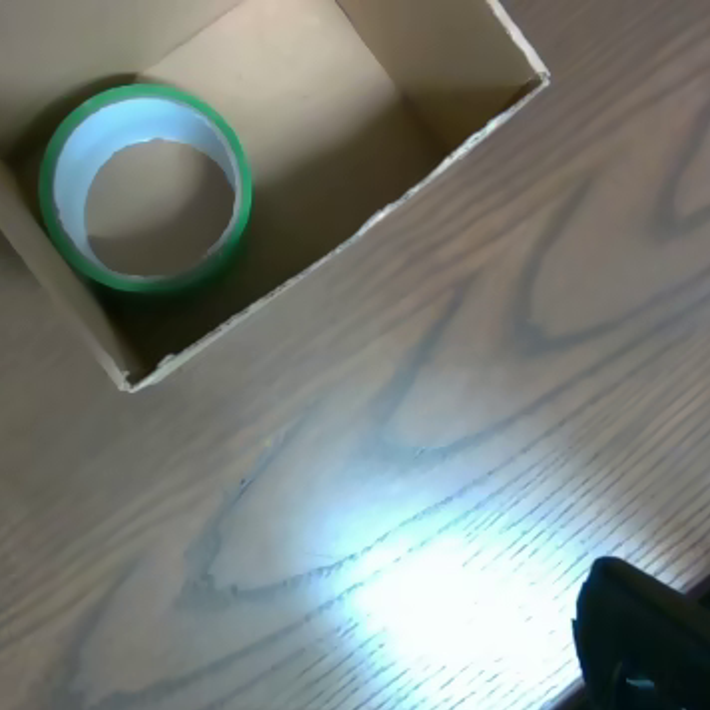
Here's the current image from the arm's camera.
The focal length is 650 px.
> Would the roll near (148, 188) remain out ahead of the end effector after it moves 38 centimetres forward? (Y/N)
N.
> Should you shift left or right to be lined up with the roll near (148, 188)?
Left.
